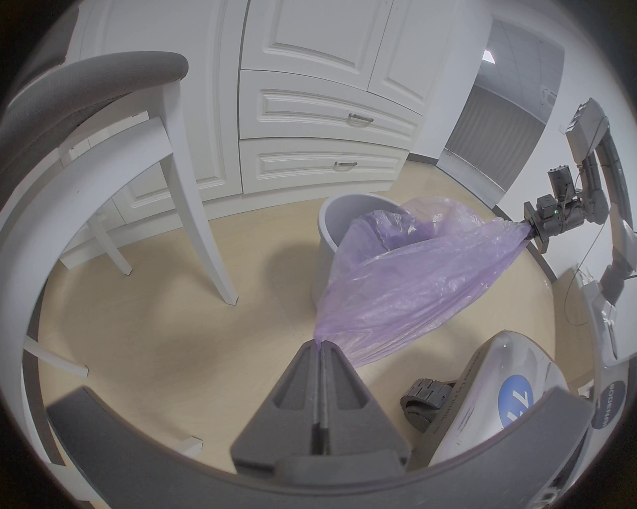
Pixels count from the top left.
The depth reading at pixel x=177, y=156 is 0.126 m.
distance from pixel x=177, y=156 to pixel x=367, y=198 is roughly 0.327 m
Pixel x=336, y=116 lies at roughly 0.456 m from the camera.
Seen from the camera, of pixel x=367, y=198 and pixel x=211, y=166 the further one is pixel x=211, y=166.
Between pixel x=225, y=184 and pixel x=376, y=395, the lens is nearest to pixel x=376, y=395.
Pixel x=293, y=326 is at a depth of 0.380 m.
